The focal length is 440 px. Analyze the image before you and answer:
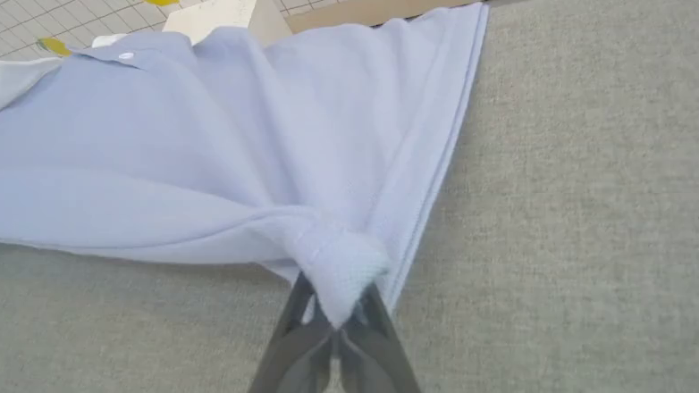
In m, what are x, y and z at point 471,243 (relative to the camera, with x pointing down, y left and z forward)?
(0.018, -0.046, 0.169)

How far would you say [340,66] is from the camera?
23.8cm

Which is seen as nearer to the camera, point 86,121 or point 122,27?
point 86,121

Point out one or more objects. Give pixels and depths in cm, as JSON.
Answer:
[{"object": "small button", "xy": [125, 57], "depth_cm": 30.8}, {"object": "stitched hem", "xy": [449, 139], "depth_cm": 18.9}, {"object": "grey cloth-covered table", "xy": [641, 263], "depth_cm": 14.6}]

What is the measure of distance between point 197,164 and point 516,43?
167 millimetres

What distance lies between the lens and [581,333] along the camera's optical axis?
0.461 ft

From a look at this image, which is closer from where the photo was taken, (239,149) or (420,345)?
(420,345)

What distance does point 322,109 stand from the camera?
223 mm

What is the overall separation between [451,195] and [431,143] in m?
0.023

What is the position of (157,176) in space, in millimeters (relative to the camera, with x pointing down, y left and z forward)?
(-11, 101, 228)

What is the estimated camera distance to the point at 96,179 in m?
0.216

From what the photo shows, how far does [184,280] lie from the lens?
0.209 metres

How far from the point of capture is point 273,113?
0.723 feet

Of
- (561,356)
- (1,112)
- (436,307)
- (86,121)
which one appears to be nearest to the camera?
(561,356)

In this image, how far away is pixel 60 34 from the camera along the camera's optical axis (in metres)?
0.958

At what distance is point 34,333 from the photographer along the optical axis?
0.231 meters

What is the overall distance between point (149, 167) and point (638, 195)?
0.727 feet

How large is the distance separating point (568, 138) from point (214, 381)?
173mm
